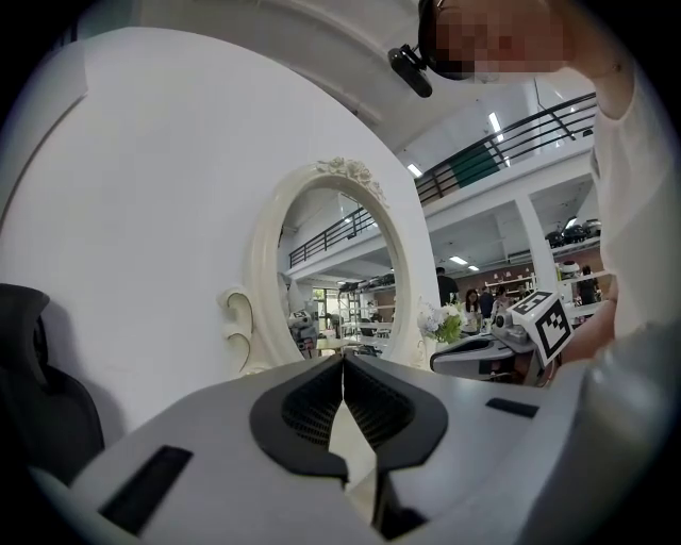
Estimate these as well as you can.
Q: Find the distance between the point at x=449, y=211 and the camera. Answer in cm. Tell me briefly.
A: Relative to the camera, the point at x=449, y=211 sits at a depth of 239.5 cm.
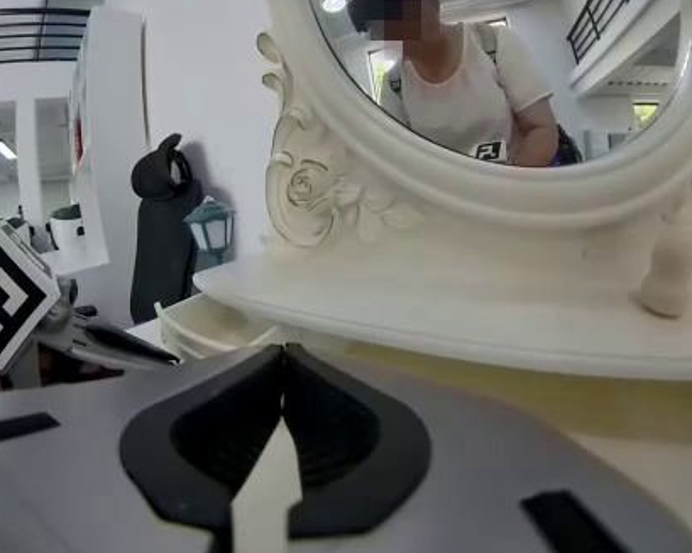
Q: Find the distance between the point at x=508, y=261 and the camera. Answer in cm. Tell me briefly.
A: Relative to the camera, the point at x=508, y=261 sits at a depth of 22.9 cm.
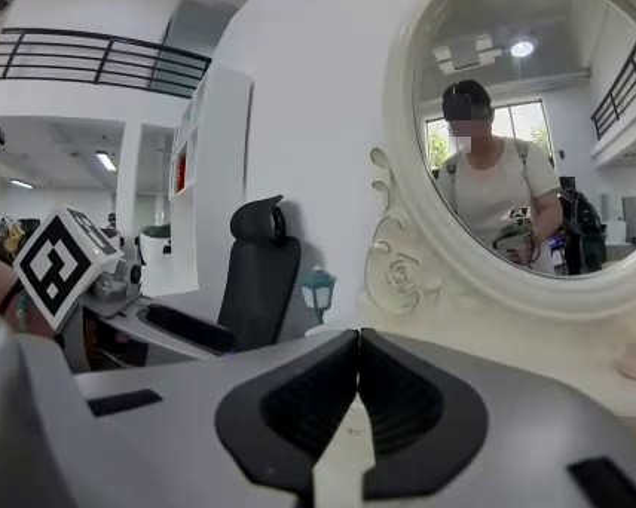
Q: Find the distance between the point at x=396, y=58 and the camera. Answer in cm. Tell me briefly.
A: Relative to the camera, the point at x=396, y=58 sits at a depth of 30.5 cm.
